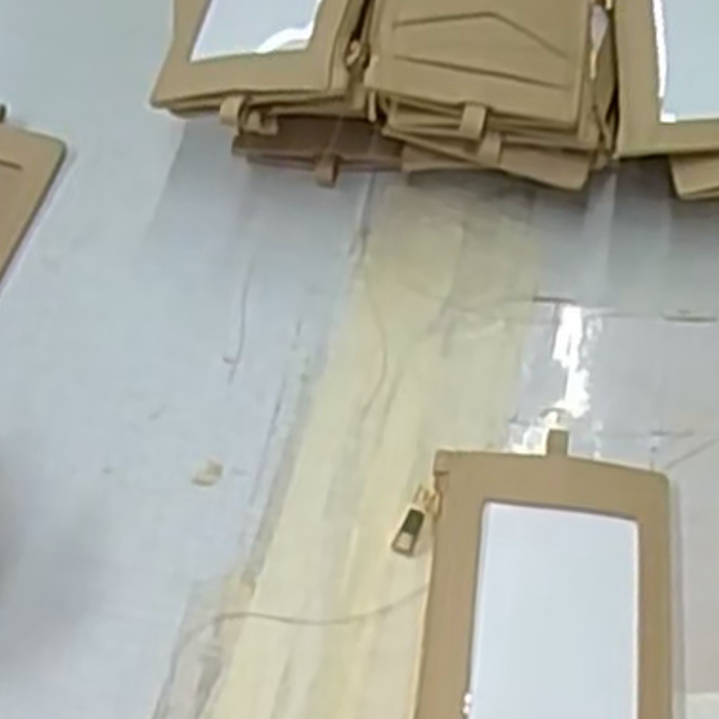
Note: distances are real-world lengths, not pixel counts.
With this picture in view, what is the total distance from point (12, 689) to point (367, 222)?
216mm

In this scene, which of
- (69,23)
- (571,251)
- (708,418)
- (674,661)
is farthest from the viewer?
(69,23)

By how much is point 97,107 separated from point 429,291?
0.171 meters

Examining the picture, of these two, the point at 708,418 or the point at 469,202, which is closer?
the point at 708,418

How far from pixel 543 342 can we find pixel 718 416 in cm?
6.4

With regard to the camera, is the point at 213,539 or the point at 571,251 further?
the point at 571,251

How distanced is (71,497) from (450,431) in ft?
0.421

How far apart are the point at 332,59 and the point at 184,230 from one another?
0.088m

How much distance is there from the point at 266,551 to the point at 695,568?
0.437ft

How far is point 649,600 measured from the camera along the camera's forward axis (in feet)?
1.244

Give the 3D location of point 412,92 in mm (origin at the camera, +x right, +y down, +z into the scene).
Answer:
(18, -92, 447)

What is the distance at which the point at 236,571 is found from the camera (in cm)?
39.6

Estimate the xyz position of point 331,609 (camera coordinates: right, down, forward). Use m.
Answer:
(-0.009, 0.077, 0.386)

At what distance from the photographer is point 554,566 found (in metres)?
0.384

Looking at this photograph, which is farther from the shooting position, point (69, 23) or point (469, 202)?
point (69, 23)

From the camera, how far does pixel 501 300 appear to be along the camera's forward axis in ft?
1.507

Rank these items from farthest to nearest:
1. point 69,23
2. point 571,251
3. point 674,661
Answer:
point 69,23
point 571,251
point 674,661

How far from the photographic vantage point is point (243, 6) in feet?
1.600

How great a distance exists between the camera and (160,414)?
1.428ft

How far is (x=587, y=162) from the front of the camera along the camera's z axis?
0.458 metres

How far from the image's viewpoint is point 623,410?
424 millimetres

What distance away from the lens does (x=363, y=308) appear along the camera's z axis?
1.508 feet

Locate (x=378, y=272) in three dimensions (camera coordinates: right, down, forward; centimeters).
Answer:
(0.7, -3.2, 46.9)
